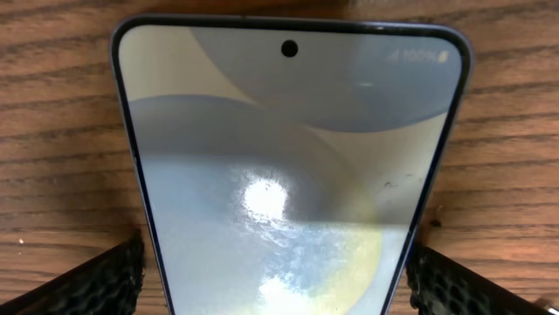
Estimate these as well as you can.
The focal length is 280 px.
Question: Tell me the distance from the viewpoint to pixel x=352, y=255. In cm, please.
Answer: Around 8.5 centimeters

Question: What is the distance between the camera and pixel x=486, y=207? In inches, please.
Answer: Around 3.3 inches

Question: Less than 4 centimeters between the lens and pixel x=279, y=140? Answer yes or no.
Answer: No

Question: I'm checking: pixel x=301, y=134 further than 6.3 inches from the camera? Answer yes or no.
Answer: No

